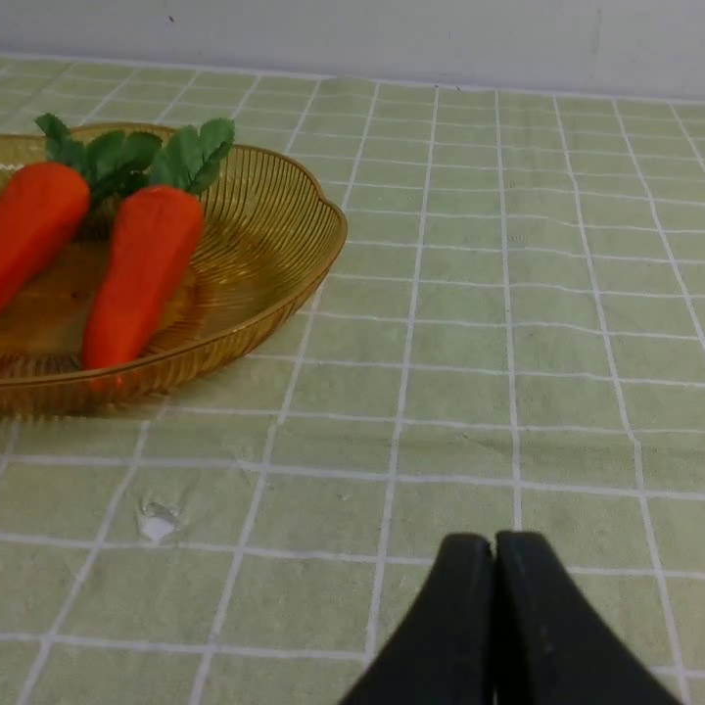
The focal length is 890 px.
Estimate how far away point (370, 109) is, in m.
0.670
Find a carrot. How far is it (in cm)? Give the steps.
Location: (157, 231)
Edge pixels: (112, 229), (191, 255)
Span in pixels = √((191 − 112)² + (255 − 229)²) = 83 px
Actual span ≈ 3.6 cm
Distance from the camera = focal length × actual span ÷ span in pixels = 890 × 3.6 ÷ 83 = 38.6 cm
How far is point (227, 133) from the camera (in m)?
0.473
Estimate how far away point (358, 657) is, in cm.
27.0
